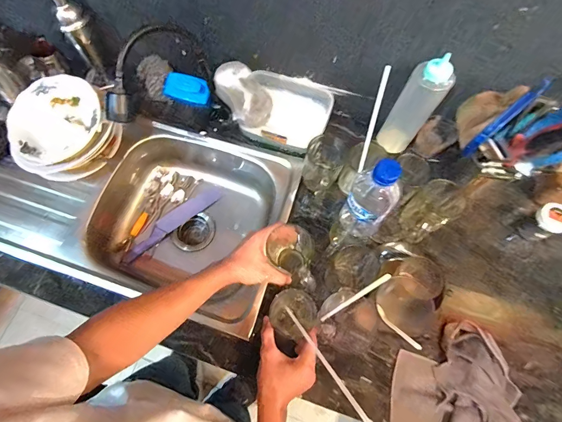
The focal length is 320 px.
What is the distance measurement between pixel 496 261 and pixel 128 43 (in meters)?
0.782

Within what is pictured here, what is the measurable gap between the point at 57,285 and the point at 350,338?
566 mm

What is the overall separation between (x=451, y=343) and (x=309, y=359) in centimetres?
28.4

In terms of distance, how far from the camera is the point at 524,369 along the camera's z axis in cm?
62.3

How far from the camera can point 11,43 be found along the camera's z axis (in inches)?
30.16

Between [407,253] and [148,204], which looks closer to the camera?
[407,253]

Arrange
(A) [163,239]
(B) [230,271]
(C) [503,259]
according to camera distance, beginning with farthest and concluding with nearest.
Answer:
(A) [163,239] → (C) [503,259] → (B) [230,271]

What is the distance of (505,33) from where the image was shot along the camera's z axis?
0.546 m

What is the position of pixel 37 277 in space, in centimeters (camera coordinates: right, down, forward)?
(-48.4, 13.2, 59.9)

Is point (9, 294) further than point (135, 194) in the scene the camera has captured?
Yes

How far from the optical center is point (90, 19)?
27.08 inches

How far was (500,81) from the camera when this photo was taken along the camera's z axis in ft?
2.076

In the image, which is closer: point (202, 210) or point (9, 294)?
point (202, 210)

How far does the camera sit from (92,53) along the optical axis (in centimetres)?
74.5

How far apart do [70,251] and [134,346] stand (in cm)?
34.4

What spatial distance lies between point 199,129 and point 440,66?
0.499m

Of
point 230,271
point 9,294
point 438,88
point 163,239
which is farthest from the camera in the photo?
point 9,294

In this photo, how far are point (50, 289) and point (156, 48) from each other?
59.5 cm

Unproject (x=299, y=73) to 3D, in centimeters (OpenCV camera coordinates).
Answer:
(3.8, -30.1, 71.8)

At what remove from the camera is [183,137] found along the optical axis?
75.9 cm

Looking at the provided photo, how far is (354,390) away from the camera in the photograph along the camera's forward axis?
0.572 meters

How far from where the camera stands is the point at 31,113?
1.994 feet

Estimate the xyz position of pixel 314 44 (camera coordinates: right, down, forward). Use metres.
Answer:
(0.062, -0.327, 0.644)
